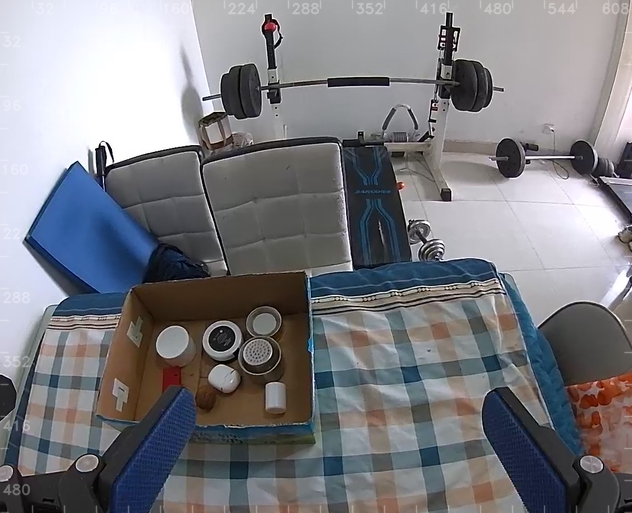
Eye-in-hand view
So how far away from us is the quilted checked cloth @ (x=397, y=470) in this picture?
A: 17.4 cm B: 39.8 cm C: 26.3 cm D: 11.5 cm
B
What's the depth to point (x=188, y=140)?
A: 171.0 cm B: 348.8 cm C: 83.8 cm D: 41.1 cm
A
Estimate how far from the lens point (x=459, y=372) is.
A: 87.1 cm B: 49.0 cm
B
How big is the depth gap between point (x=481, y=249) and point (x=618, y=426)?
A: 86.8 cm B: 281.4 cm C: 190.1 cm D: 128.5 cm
D
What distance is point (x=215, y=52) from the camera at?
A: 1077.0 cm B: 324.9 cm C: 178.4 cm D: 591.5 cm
C
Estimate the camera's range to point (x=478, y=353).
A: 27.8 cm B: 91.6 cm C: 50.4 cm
C
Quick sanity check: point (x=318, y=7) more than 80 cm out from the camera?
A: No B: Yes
B
